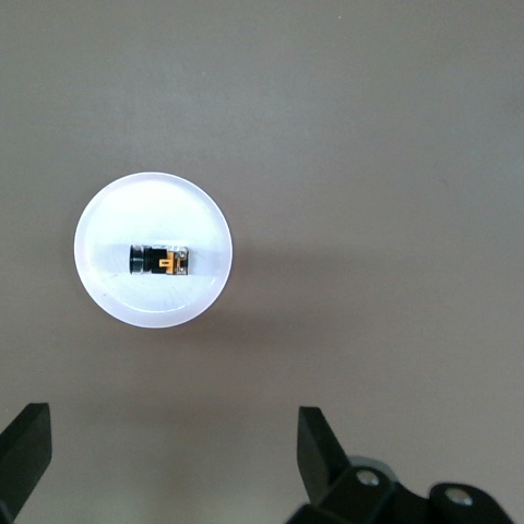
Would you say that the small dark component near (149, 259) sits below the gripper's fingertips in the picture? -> no
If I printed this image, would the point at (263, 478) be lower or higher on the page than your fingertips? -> lower
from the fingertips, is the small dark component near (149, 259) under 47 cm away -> yes
